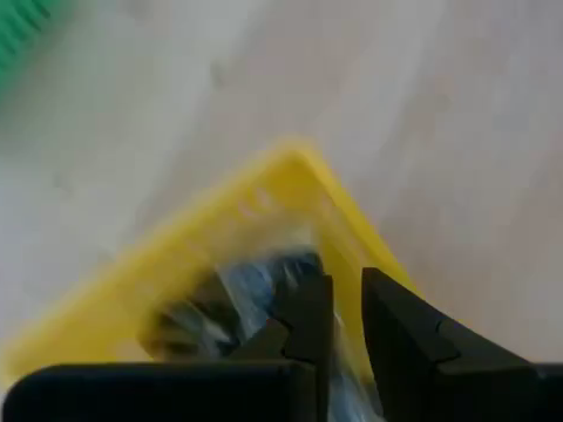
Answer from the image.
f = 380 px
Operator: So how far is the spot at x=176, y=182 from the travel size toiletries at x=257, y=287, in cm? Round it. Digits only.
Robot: 6
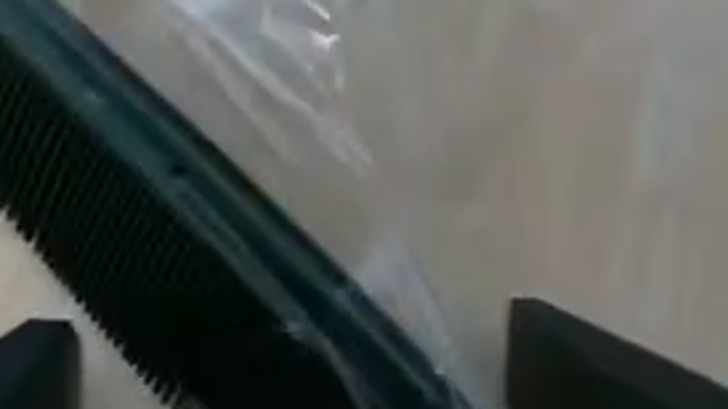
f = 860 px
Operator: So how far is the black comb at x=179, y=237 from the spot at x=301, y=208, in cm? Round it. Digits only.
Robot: 3
